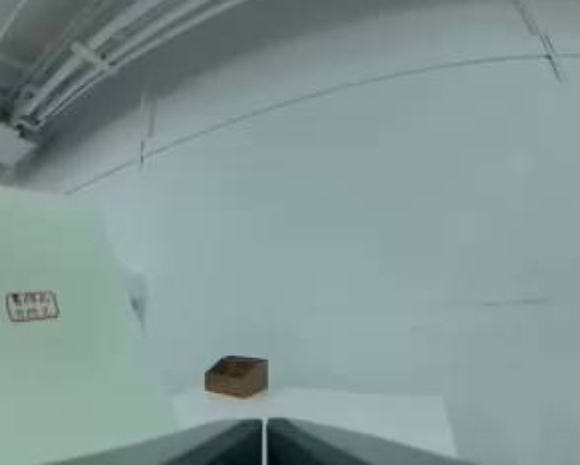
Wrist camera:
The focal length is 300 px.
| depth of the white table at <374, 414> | 82 centimeters |
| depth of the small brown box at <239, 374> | 106 centimeters |
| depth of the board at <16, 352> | 19 centimeters |
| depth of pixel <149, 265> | 181 centimeters |
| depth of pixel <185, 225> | 175 centimeters |
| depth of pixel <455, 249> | 116 centimeters |
